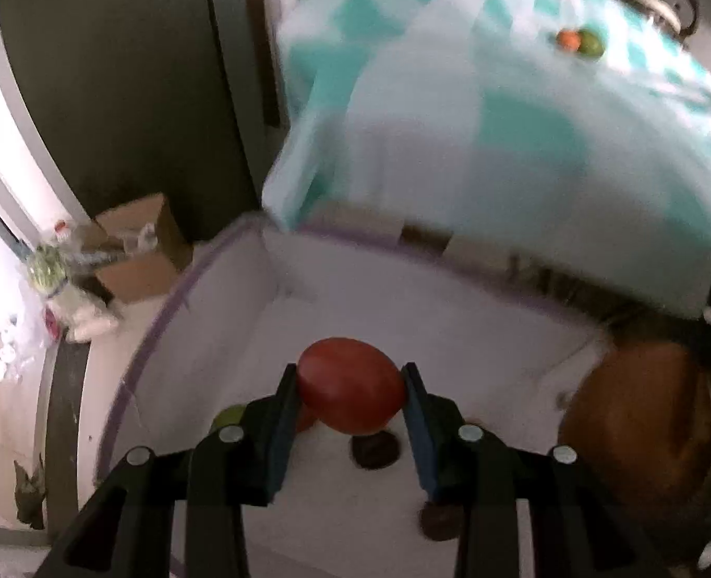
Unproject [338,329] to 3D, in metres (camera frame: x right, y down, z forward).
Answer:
(-0.017, 0.040, 0.322)

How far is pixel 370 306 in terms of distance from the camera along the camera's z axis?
0.308 m

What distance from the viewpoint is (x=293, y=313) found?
0.336 meters

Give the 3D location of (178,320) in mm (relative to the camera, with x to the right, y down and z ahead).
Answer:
(-142, 25, 229)

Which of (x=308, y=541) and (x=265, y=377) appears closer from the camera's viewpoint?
(x=308, y=541)

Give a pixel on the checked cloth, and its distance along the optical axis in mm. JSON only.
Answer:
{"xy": [485, 123], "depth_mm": 130}

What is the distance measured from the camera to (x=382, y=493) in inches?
9.35

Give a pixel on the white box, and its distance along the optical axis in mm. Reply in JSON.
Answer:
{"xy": [229, 285], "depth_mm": 275}

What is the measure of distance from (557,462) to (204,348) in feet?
0.910

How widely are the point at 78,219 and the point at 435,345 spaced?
3.528 feet

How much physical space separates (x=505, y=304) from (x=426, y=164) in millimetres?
150

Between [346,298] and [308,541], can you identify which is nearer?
[308,541]

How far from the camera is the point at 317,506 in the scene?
23.1 centimetres

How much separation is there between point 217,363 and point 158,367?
7.4 cm

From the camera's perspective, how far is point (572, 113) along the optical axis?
0.466 feet

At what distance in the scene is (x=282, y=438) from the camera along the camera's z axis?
3.34 inches

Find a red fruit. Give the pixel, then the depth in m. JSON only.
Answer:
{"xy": [352, 392], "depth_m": 0.106}

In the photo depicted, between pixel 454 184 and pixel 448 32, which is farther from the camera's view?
pixel 448 32

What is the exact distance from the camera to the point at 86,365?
2.421 ft

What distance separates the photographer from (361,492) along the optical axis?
0.782ft
